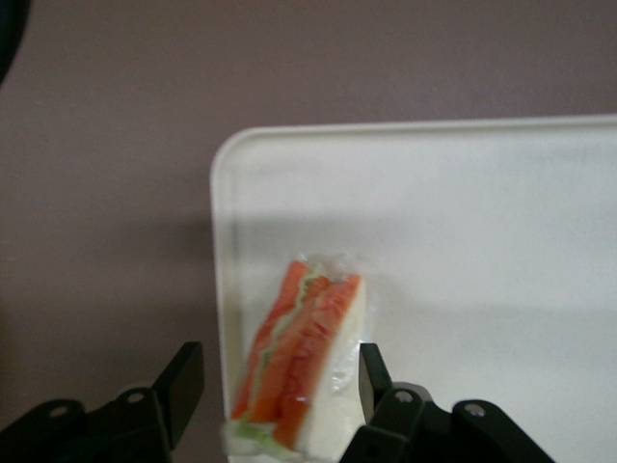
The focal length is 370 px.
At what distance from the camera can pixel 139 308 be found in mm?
283

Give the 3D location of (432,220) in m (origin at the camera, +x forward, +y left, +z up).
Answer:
(0.243, -0.079, 0.011)

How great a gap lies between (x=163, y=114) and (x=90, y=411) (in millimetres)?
245

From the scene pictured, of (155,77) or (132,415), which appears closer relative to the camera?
(132,415)

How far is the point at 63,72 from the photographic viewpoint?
0.264 m

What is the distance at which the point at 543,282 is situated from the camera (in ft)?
0.787

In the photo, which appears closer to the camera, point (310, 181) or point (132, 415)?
point (132, 415)

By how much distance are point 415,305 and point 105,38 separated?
281 mm

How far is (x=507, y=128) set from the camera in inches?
9.03

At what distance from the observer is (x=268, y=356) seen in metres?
0.191

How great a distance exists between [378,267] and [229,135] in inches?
5.31

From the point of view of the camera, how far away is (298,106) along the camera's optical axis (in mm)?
246

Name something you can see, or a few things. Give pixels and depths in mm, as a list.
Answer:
- tray (464, 222): 241 mm
- sandwich (307, 362): 183 mm

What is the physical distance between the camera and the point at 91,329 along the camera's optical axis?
0.292 metres

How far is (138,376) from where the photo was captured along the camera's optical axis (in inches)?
11.52

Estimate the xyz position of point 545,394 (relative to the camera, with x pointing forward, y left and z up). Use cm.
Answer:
(25.0, -15.8, -10.6)

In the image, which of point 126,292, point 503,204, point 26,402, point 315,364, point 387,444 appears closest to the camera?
point 387,444

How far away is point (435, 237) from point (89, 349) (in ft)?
0.908
